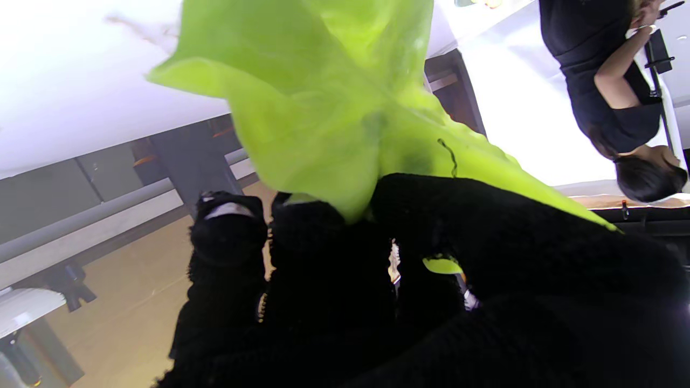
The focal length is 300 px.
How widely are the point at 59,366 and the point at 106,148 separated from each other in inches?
10.43

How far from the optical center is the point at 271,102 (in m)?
0.094

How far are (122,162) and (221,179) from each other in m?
0.130

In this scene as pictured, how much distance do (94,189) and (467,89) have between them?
3.636 feet

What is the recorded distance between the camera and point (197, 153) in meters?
0.448

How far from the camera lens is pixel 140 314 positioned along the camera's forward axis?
1.304 ft

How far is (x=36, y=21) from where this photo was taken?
0.149 m

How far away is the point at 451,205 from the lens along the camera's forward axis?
0.234 feet

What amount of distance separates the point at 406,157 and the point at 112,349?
1.552 ft

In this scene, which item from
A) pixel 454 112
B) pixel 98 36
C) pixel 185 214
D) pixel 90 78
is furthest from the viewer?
pixel 454 112

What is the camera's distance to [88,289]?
359mm

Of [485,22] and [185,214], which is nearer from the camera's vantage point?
[185,214]

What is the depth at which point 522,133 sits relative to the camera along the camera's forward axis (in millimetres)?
1477

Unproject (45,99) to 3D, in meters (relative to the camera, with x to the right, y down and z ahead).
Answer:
(-0.226, -0.070, 0.217)

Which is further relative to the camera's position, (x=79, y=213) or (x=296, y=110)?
(x=79, y=213)

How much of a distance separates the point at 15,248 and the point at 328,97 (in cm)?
44.0

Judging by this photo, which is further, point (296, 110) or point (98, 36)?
point (98, 36)

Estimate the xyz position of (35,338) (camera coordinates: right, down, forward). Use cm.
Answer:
(-35.3, 16.5, 32.5)

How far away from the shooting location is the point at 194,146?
446 millimetres

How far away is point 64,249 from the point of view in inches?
13.72

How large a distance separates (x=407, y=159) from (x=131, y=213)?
0.428 m

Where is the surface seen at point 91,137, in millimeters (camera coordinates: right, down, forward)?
(-279, -60, 317)

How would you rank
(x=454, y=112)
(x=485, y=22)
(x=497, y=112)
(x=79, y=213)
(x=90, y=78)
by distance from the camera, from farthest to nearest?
(x=497, y=112)
(x=454, y=112)
(x=485, y=22)
(x=79, y=213)
(x=90, y=78)
